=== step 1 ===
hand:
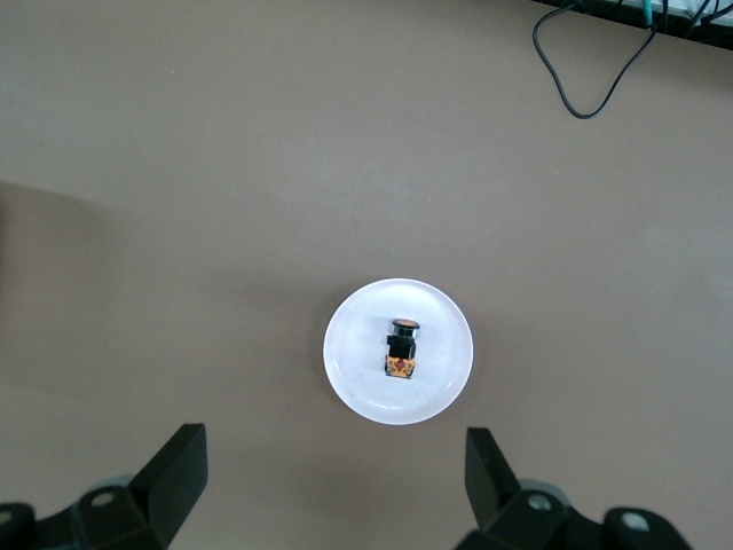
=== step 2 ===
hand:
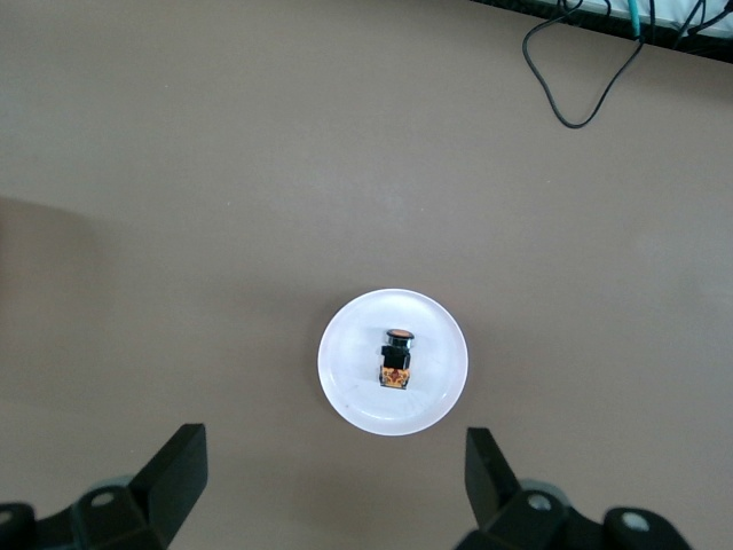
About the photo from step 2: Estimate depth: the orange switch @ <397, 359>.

52.9 cm from the camera.

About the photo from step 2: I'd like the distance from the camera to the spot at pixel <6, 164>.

Depth: 55.6 cm.

